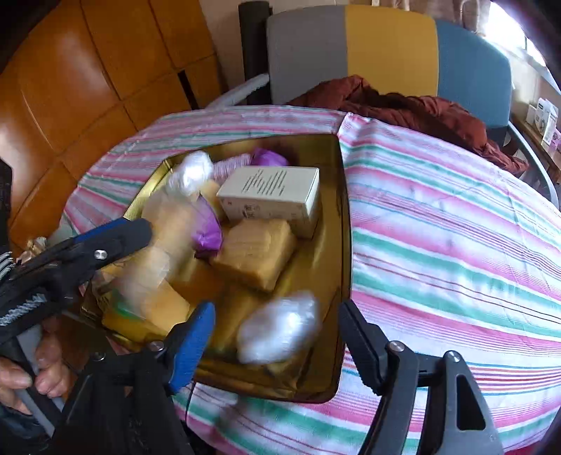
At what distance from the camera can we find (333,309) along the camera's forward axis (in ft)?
0.583

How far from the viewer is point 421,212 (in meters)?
0.216

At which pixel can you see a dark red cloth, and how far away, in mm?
(403, 104), 374 mm

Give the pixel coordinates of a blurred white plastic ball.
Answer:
(278,327)

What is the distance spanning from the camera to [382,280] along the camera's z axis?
0.182 m

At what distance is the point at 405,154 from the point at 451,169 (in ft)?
0.291

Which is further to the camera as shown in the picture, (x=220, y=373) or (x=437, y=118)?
(x=437, y=118)

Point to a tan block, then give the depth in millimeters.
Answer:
[255,252], 180 millimeters

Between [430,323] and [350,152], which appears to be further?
[350,152]

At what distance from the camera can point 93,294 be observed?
0.179 meters

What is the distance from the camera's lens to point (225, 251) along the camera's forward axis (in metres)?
0.191

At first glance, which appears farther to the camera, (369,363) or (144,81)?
(144,81)

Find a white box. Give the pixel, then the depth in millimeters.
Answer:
(274, 195), 191 millimeters

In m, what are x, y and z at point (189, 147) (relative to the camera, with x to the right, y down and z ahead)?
(-0.189, -0.214, 0.416)

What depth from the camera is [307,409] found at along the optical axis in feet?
0.434

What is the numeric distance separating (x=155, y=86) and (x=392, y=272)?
4.040ft

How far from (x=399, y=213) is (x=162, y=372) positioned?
0.258m

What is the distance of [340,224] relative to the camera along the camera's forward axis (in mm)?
225

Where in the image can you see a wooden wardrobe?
(87, 87)

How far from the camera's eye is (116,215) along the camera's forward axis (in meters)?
0.342

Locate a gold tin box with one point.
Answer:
(345, 224)

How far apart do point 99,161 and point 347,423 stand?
1.042 m

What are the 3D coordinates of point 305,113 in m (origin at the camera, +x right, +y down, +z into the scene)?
(0.065, -0.283, 0.399)
